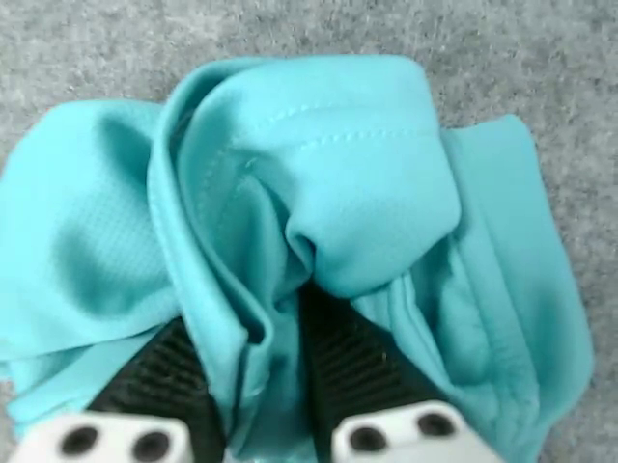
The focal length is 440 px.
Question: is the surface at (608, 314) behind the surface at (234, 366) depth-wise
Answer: yes

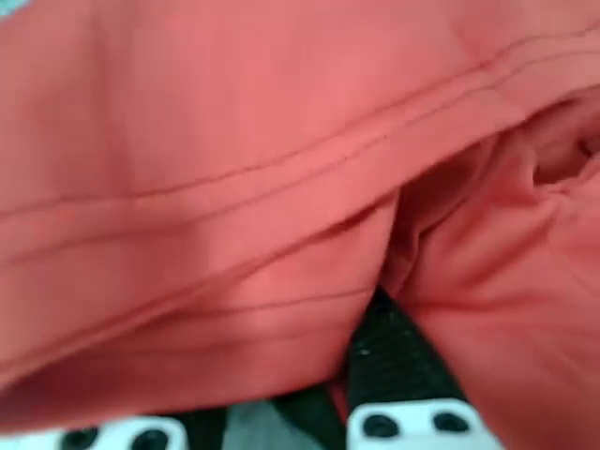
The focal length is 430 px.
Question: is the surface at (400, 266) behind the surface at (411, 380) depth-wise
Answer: yes

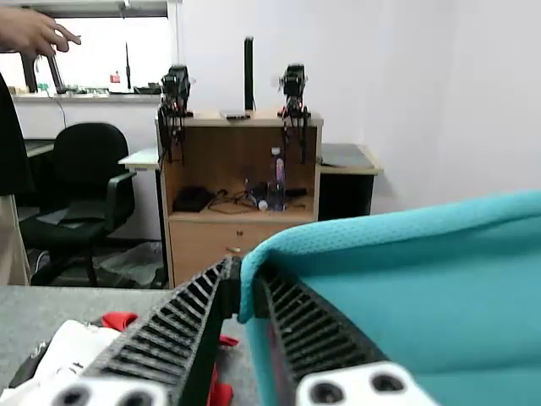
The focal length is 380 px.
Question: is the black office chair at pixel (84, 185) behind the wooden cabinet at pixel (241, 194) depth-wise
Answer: yes

